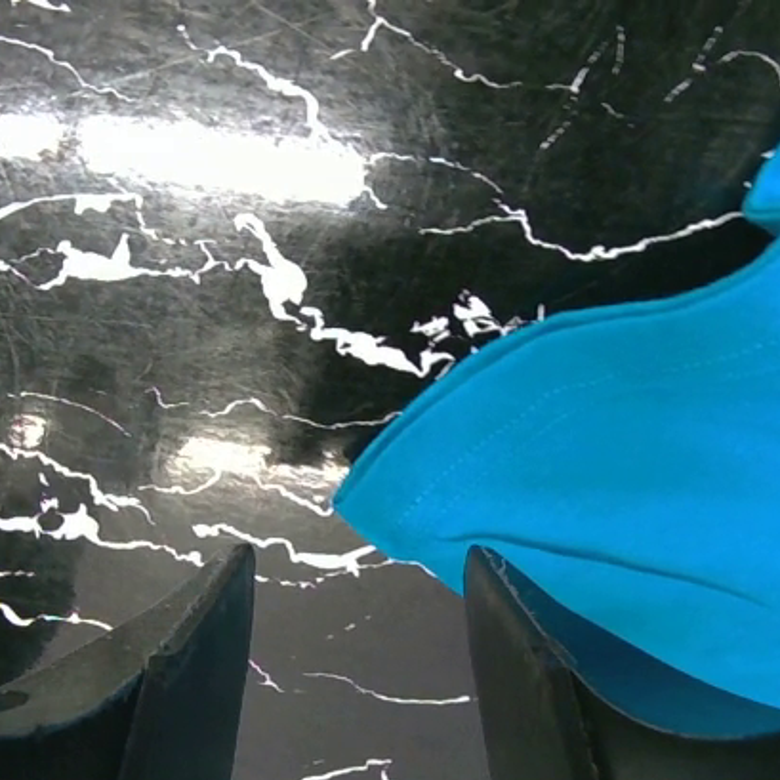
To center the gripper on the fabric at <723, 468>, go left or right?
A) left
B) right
B)
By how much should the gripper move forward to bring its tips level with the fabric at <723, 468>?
2.5 centimetres.
